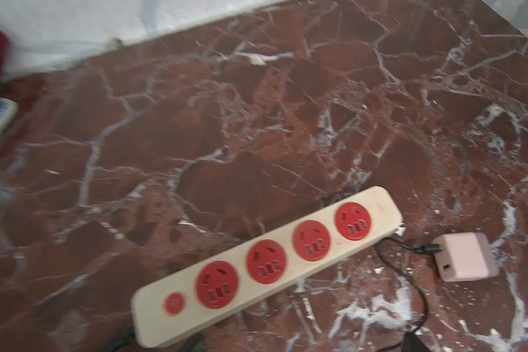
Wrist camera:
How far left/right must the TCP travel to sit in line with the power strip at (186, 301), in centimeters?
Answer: Left by 9.4 centimeters
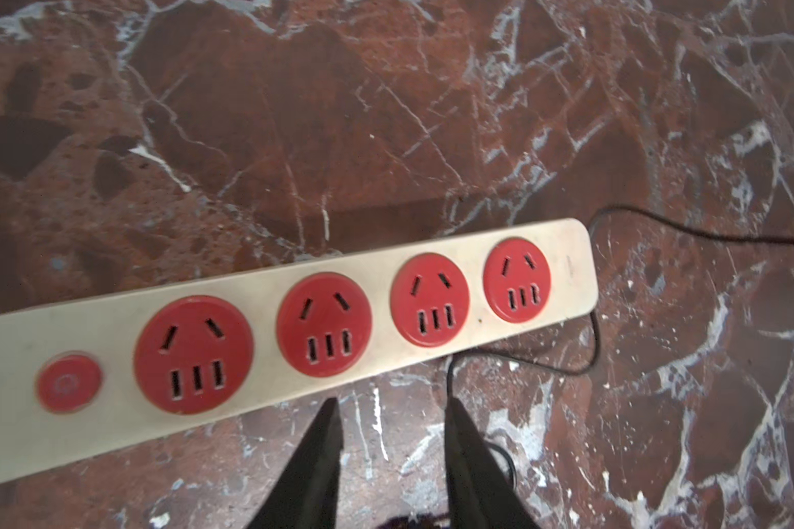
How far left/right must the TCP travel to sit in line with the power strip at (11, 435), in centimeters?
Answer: Left by 11.3 centimeters
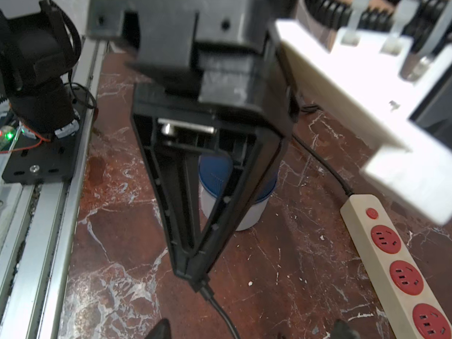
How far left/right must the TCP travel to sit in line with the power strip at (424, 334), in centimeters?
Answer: Right by 16.8 centimeters
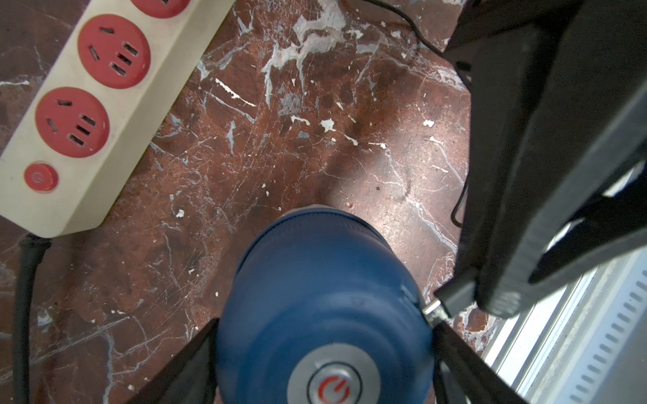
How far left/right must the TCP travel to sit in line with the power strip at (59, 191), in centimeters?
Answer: Left by 15.4 centimeters
